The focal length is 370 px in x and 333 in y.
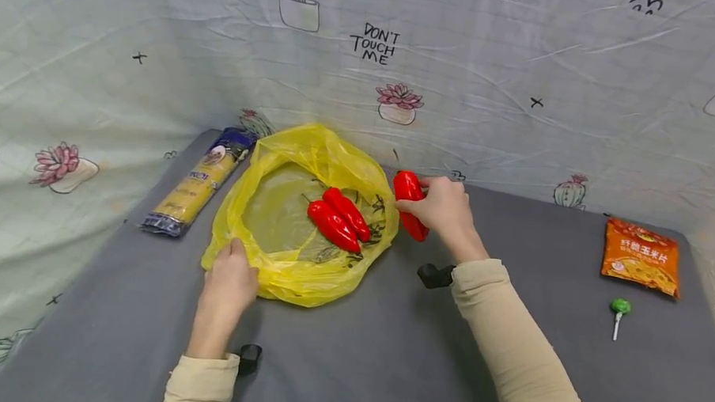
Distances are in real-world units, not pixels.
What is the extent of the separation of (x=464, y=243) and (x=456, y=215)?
0.04 m

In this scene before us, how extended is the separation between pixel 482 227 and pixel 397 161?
22.0 cm

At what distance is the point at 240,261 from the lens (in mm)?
480

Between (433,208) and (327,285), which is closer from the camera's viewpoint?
(433,208)

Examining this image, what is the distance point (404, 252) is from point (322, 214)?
158 mm

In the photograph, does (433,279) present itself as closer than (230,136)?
Yes

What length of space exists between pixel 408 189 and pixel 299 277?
219 mm

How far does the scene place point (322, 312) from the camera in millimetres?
551

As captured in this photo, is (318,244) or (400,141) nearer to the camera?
(318,244)

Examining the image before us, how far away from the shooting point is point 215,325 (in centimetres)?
40.7

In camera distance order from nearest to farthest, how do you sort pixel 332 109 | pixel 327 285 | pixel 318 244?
pixel 327 285, pixel 318 244, pixel 332 109

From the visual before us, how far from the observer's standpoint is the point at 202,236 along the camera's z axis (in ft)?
2.05

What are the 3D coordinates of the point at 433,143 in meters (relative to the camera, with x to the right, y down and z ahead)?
(0.141, -0.118, 0.696)

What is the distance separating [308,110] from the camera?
726 millimetres

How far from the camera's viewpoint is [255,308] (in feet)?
1.81

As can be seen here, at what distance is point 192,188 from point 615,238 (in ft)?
2.51

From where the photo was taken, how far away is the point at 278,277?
542 mm

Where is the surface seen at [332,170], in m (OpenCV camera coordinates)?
(-0.044, -0.060, 0.685)

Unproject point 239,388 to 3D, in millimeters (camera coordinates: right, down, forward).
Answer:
(-155, 270, 471)

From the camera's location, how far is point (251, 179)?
674 millimetres

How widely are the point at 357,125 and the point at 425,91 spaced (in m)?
0.15

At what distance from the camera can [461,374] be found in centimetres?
50.3

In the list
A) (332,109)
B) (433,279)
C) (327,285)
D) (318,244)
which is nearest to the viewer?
(433,279)
